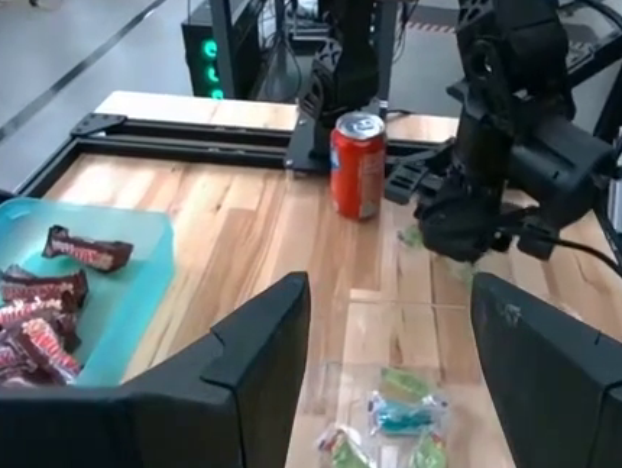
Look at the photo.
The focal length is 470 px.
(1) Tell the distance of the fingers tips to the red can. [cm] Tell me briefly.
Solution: About 42.9 centimeters straight-line.
